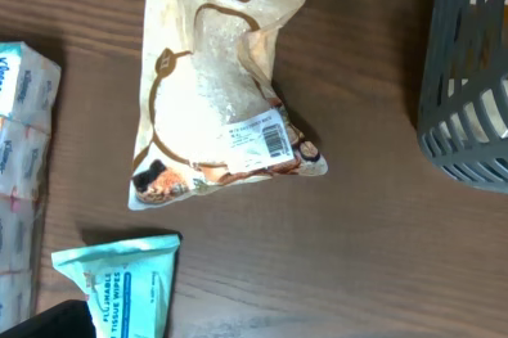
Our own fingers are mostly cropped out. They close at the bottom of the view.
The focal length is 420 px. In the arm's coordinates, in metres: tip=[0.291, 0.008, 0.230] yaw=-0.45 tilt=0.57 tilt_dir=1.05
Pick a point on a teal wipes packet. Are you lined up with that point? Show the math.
Teal wipes packet: at (121, 271)
Where the gripper would land: (274, 252)
Error right in the image ~ -0.108 m
Error up in the image ~ -0.013 m
Image right, in the arm's axes = (cos(yaw), sin(yaw)) = (cos(-0.45), sin(-0.45)) = (0.900, -0.435)
Image up, in the arm's axes = (-sin(yaw), cos(yaw)) = (0.435, 0.900)
Move = error right * image right + error up * image up = -0.108 * (0.900, -0.435) + (-0.013) * (0.435, 0.900) = (-0.103, 0.035) m
New position = tip + move = (0.291, 0.008) + (-0.103, 0.035) = (0.188, 0.043) m
Distance to move = sqrt((-0.103)**2 + 0.035**2) = 0.109 m
Lined up (within 0.02 m)? 0.109 >= 0.02, so no
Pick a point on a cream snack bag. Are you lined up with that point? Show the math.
Cream snack bag: at (220, 139)
Where the gripper would land: (274, 252)
Error right in the image ~ -0.042 m
Error up in the image ~ 0.084 m
Image right, in the arm's axes = (cos(yaw), sin(yaw)) = (cos(-0.45), sin(-0.45)) = (0.900, -0.435)
Image up, in the arm's axes = (-sin(yaw), cos(yaw)) = (0.435, 0.900)
Move = error right * image right + error up * image up = -0.042 * (0.900, -0.435) + 0.084 * (0.435, 0.900) = (-0.001, 0.094) m
New position = tip + move = (0.291, 0.008) + (-0.001, 0.094) = (0.290, 0.102) m
Distance to move = sqrt((-0.001)**2 + 0.094**2) = 0.094 m
Lined up (within 0.02 m)? 0.094 >= 0.02, so no
